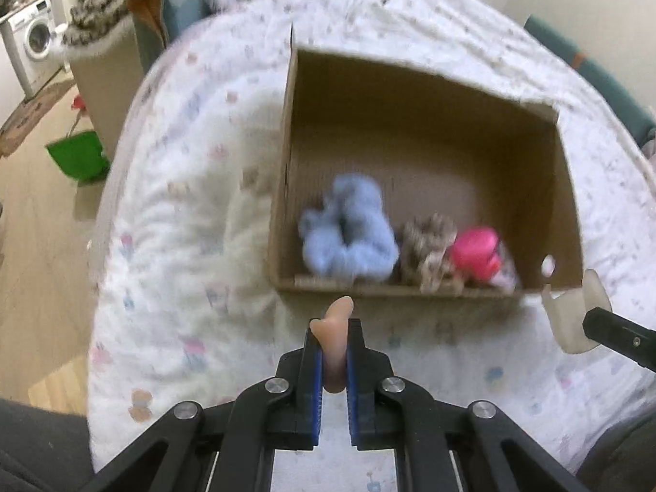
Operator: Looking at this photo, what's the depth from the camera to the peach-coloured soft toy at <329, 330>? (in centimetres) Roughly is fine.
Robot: Roughly 11 centimetres.
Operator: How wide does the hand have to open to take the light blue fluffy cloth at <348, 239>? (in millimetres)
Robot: It measures about 71 millimetres.
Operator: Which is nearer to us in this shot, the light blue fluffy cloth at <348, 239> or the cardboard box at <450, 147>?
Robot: the light blue fluffy cloth
